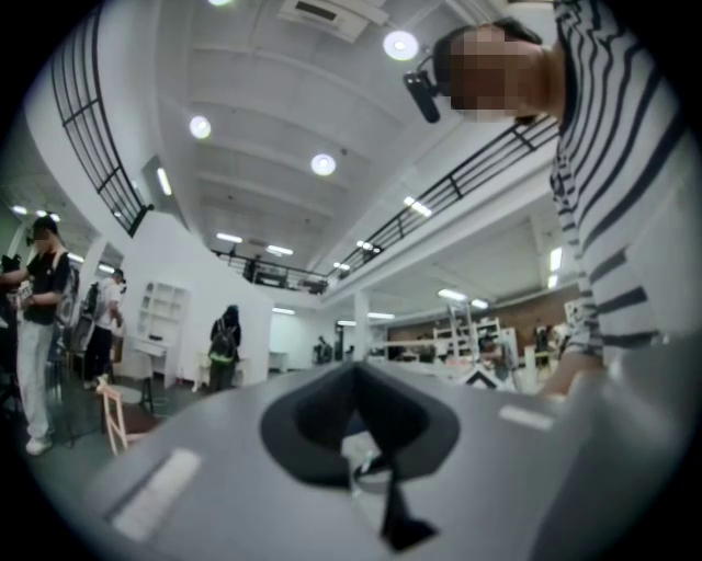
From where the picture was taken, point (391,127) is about 329.3 cm away.
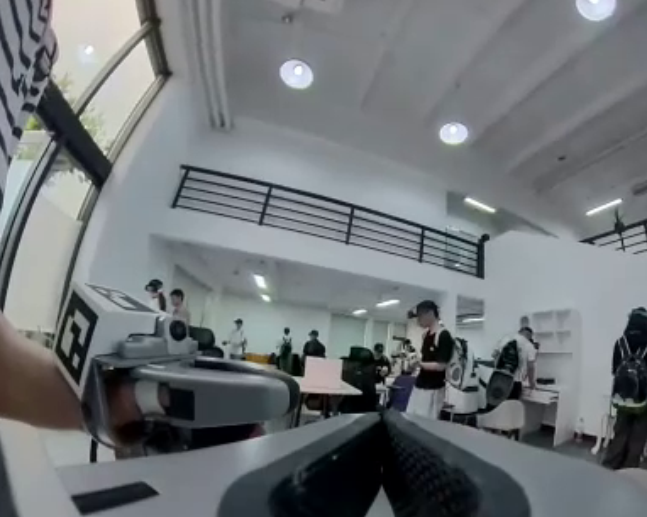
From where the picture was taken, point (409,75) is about 415.7 cm away.
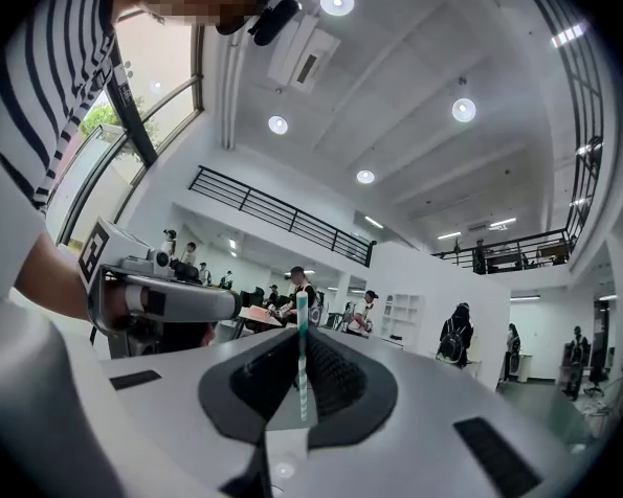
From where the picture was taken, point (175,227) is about 348.5 cm away.
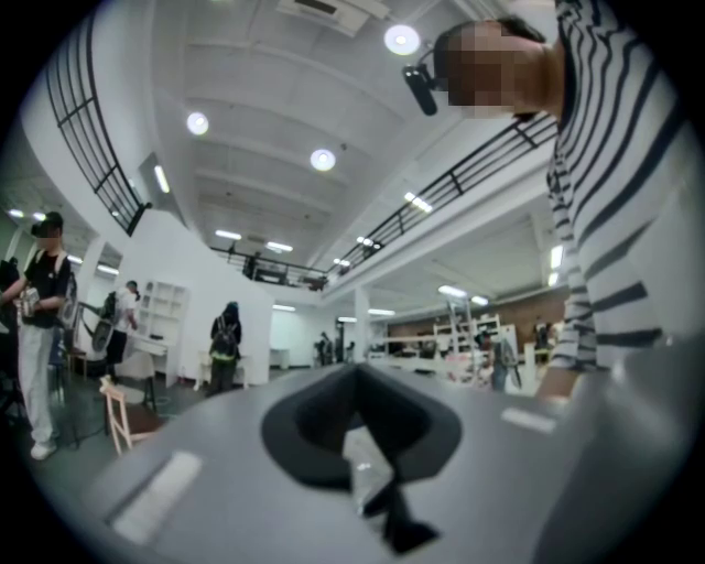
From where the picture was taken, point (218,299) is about 291.9 cm away.
